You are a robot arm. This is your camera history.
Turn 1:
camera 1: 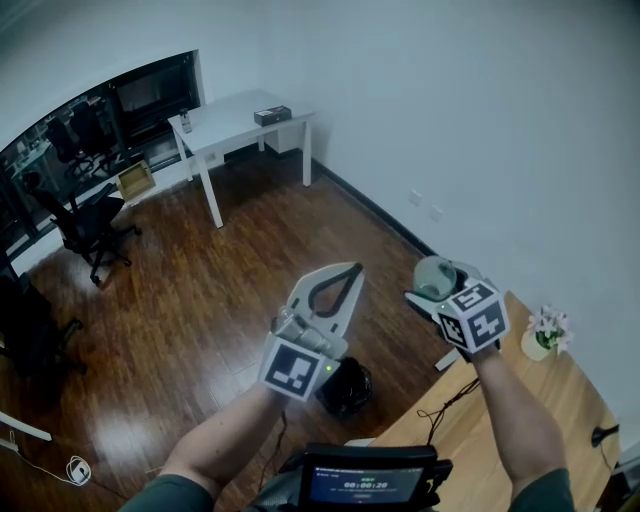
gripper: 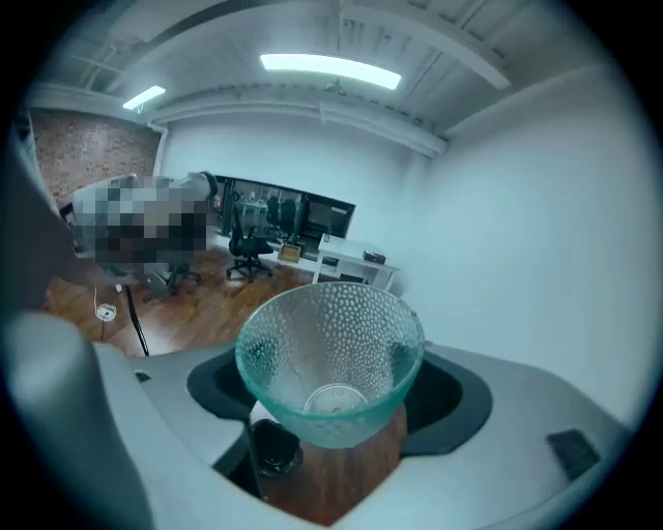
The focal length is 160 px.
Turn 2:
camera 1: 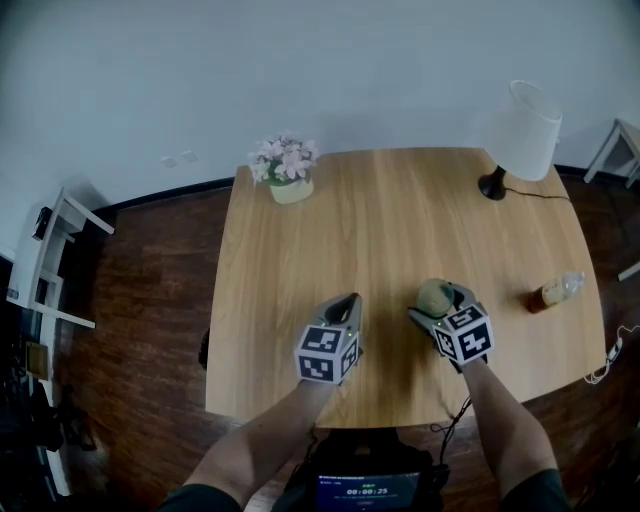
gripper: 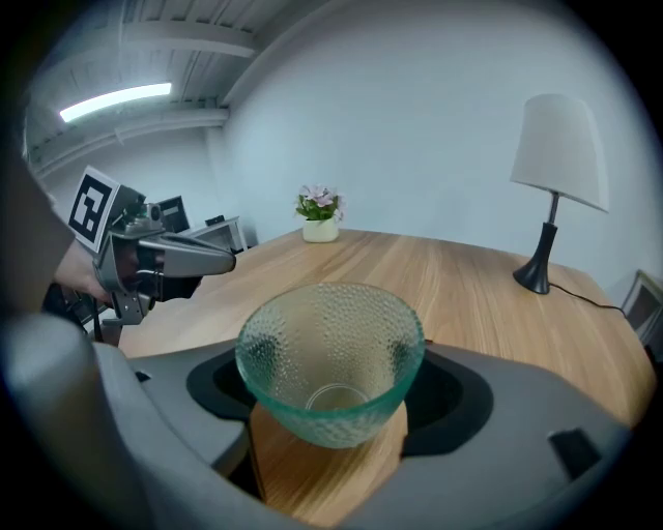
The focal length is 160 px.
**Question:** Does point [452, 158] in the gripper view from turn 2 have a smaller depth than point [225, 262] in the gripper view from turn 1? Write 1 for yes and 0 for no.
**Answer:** 1

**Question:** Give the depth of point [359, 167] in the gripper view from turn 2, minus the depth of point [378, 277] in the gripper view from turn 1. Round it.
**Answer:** -1.3 m

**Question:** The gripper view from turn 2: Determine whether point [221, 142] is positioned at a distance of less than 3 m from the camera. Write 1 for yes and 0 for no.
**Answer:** 1

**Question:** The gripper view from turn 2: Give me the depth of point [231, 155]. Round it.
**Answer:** Approx. 1.6 m

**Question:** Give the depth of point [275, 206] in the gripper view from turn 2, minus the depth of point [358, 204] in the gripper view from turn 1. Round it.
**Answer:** -0.7 m

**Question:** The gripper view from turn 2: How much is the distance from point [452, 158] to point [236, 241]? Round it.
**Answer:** Approx. 2.7 m

